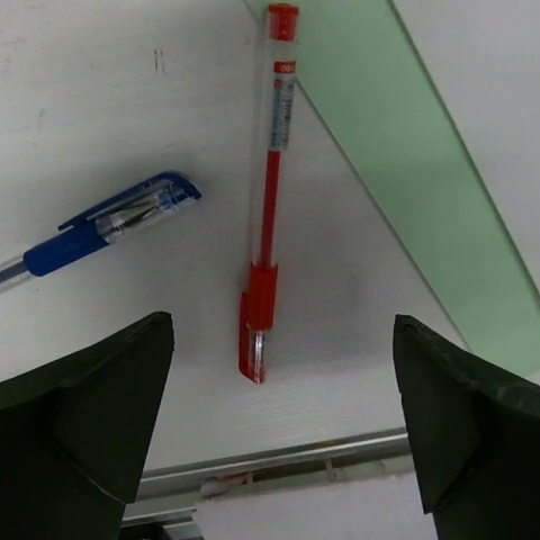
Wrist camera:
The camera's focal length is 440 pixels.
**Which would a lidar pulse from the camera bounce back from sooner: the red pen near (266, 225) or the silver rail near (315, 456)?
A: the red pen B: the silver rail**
A

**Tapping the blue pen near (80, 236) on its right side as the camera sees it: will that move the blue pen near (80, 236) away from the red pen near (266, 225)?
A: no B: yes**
B

